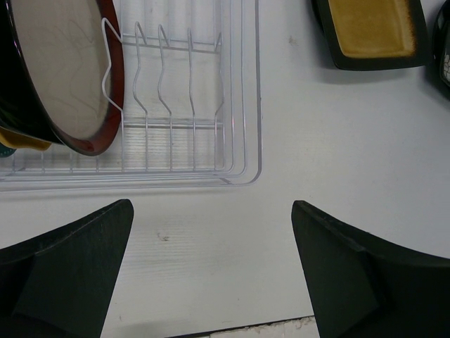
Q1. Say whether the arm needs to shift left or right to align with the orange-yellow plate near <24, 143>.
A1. left

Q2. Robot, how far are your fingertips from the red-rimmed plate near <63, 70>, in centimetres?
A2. 19.0 centimeters

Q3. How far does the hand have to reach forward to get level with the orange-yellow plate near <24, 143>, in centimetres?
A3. 8.1 centimeters

